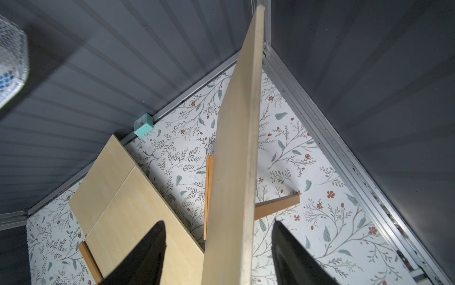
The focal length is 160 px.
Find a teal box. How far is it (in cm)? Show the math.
Location: (144, 123)
Opposite edges: (134, 133), (152, 118)
Size in the image = √((152 − 134)² + (133 − 118)²) = 23 px
True size ≈ 7.5 cm
Depth = focal length × true size ÷ size in the image = 160 × 7.5 ÷ 23 = 52.2 cm
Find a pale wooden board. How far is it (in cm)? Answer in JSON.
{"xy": [138, 207], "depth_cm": 45.9}
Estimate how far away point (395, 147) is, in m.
0.274
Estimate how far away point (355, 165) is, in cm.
39.2
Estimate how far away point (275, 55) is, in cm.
48.7
